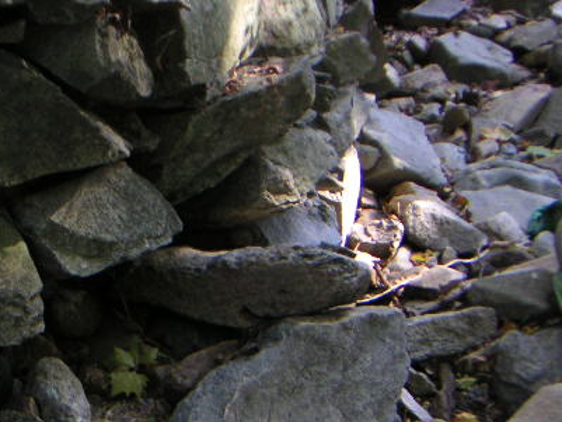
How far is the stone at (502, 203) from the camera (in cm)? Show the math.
Edge pixels: (461, 191), (550, 203)
True size ≈ 29.8 cm
Apparent size = √((550 − 461)² + (203 − 191)²) = 90 px
Focal length ≈ 1090 px
Distance = focal length × true size / apparent size = 1090 × 29.8 / 90 = 360.9 cm
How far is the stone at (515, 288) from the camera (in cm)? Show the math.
Edge pixels: (465, 296), (556, 269)
True size ≈ 23.5 cm
Apparent size = √((556 − 465)² + (296 − 269)²) = 95 px
Distance = focal length × true size / apparent size = 1090 × 23.5 / 95 = 269.6 cm
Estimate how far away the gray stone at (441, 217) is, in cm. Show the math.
Edge pixels: (393, 189), (473, 255)
True size ≈ 32.4 cm
Apparent size = √((473 − 393)² + (255 − 189)²) = 104 px
Distance = focal length × true size / apparent size = 1090 × 32.4 / 104 = 339.6 cm
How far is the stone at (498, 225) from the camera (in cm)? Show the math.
Edge pixels: (475, 224), (527, 240)
True size ≈ 15.9 cm
Apparent size = √((527 − 475)² + (240 − 224)²) = 54 px
Distance = focal length × true size / apparent size = 1090 × 15.9 / 54 = 320.9 cm
